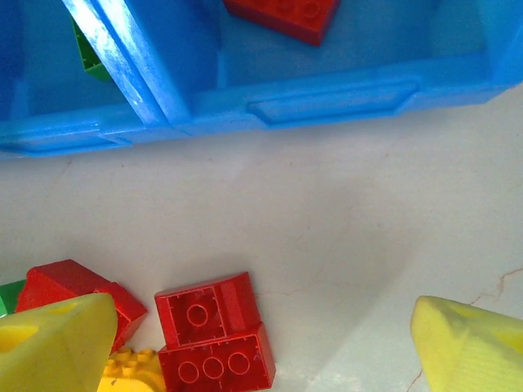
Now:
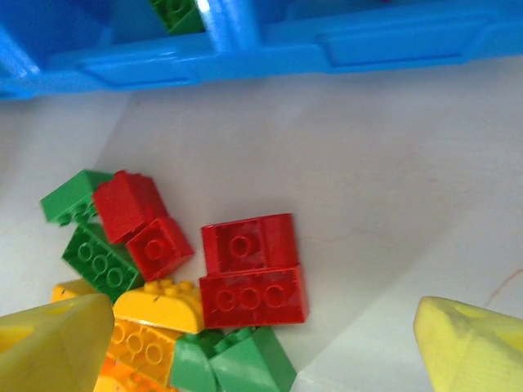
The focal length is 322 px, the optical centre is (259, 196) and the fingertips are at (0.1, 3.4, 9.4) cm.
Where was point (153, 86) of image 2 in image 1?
[82, 150]
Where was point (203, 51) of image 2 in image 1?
[130, 122]
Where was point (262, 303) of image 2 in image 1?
[227, 371]
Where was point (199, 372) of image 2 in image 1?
out of view
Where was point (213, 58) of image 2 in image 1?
[143, 129]
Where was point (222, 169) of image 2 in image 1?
[168, 228]
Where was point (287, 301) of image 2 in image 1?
[252, 367]
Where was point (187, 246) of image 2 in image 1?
[141, 307]
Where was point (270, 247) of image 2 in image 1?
[228, 313]
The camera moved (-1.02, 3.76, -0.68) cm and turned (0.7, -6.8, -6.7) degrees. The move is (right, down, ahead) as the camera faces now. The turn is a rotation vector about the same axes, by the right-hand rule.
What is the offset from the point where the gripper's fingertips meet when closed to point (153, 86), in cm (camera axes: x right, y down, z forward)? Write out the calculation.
In image 1: (82, 150)
Lens distortion: small
Without the rotation = (82, 150) rotated by (-0.7, 6.8, 6.7) degrees = (135, 139)
Parallax in y = 139 - 86 = 53 px
Pixels from centre = 139 - 196 = -57 px
Depth = (focal length × move down - pixels from centre × move ahead) / parallax = (322 × 3.76 - (-57) × (-0.68)) / 53 = (1210.72 - 38.76) / 53 = 1171.96 / 53 = 22.1 cm
Right of the camera = (x - centre x) × depth / focal length = (153 - 259) × 22.1 / 322 = -7.3 cm
Down from the camera = (y - centre y) × depth / focal length = (86 - 196) × 22.1 / 322 = -7.5 cm
From the fingertips = (right, down, depth) - fingertips = (-7.3, -7.5, 22.1) - (0.1, 3.4, 9.4) = (-7.4, -10.9, 12.7) cm
Would the fingertips close on that exact spot? no
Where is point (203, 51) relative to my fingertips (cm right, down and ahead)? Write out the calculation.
In image 1: (130, 122)
Lens distortion: small
Without the rotation = (130, 122) rotated by (-0.7, 6.8, 6.7) degrees = (181, 117)
Parallax in y = 117 - 51 = 66 px
Pixels from centre = 117 - 196 = -79 px
Depth = (focal length × move down - pixels from centre × move ahead) / parallax = (322 × 3.76 - (-79) × (-0.68)) / 66 = (1210.72 - 53.72) / 66 = 1157 / 66 = 17.5 cm
Right of the camera = (x - centre x) × depth / focal length = (203 - 259) × 17.5 / 322 = -3.0 cm
Down from the camera = (y - centre y) × depth / focal length = (51 - 196) × 17.5 / 322 = -7.9 cm
From the fingertips = (right, down, depth) - fingertips = (-3.0, -7.9, 17.5) - (0.1, 3.4, 9.4) = (-3.1, -11.3, 8.1) cm
Would the fingertips close on that exact spot? no
